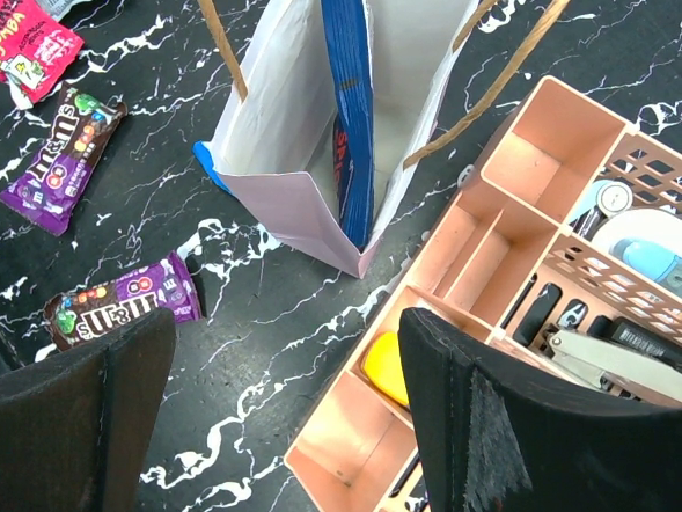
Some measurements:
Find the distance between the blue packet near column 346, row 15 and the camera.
219 mm
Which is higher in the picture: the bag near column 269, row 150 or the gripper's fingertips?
the bag near column 269, row 150
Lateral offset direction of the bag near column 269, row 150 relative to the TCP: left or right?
left
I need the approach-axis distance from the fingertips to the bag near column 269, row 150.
125 mm
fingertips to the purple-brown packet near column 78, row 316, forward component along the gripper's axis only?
123 mm
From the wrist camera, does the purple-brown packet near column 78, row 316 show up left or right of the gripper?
left
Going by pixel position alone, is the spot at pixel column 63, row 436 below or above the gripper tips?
below
